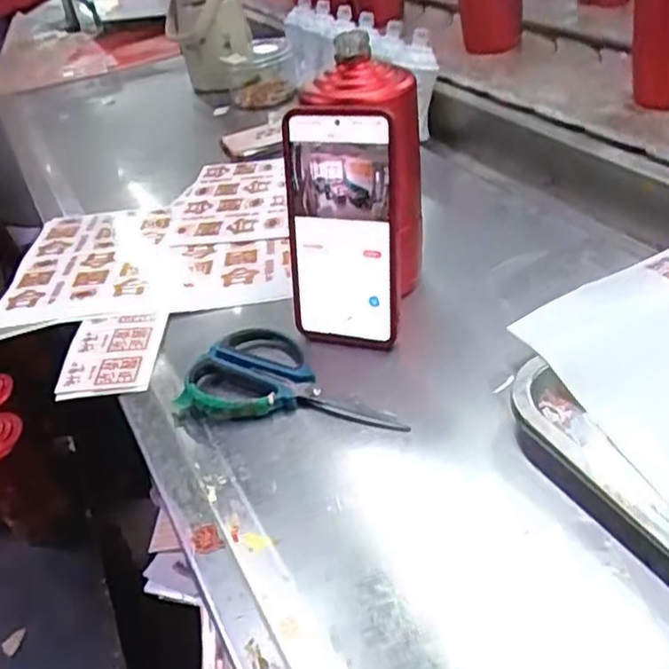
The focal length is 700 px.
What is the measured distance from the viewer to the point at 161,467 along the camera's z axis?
1.477 feet

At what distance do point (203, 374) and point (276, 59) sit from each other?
2.562 feet

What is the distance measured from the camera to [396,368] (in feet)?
1.68

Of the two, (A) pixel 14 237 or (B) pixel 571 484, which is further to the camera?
(A) pixel 14 237

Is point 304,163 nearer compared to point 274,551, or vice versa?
point 274,551

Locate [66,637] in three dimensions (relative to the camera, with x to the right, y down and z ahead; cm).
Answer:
(-30.7, 34.7, 80.2)

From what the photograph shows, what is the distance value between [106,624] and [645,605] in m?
0.66

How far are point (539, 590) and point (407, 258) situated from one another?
277 mm

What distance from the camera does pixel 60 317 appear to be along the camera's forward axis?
1.993 ft

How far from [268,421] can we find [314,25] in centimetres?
81.9

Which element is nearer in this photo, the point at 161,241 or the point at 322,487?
the point at 322,487

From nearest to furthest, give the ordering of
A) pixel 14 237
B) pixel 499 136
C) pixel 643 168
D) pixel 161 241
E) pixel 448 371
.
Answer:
pixel 448 371 → pixel 643 168 → pixel 161 241 → pixel 499 136 → pixel 14 237

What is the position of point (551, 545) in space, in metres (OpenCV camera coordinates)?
(0.115, 0.112, 0.372)

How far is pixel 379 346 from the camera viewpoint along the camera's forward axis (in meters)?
0.52

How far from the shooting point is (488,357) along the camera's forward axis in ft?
1.63

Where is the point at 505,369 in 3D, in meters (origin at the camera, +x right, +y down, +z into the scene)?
(0.118, 0.024, 0.485)

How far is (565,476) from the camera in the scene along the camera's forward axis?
0.40 metres

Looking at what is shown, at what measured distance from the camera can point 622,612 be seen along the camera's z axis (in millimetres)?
335

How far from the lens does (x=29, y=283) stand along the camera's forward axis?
0.66m

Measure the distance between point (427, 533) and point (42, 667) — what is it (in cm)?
60.3

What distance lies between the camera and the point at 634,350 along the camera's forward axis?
469 mm

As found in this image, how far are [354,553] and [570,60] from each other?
2.367 ft

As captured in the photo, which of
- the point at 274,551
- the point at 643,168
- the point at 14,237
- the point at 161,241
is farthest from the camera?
the point at 14,237
